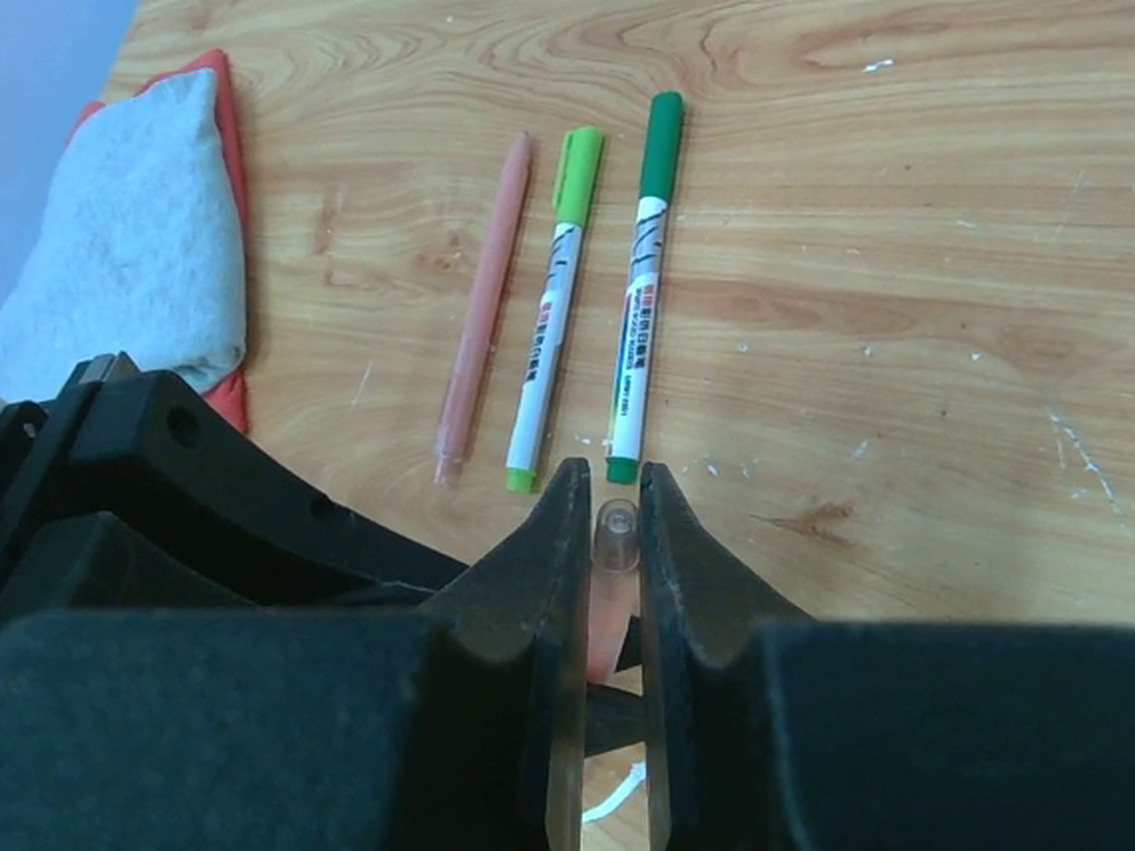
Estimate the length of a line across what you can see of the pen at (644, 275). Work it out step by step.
Actual size ≈ 14.1 cm
Edge pixels: (619, 482), (668, 92)
Size in the image = sqrt((668 - 619)^2 + (482 - 92)^2) = 393 px
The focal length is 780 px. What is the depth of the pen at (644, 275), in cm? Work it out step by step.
Depth = focal length * actual size / size in the image = 780 * 14.1 / 393 = 28.0 cm
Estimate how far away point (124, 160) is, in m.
0.425
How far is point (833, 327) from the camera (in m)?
0.234
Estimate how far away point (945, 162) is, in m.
0.231
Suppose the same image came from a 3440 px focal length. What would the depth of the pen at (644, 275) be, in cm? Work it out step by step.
Depth = focal length * actual size / size in the image = 3440 * 14.1 / 393 = 123.4 cm
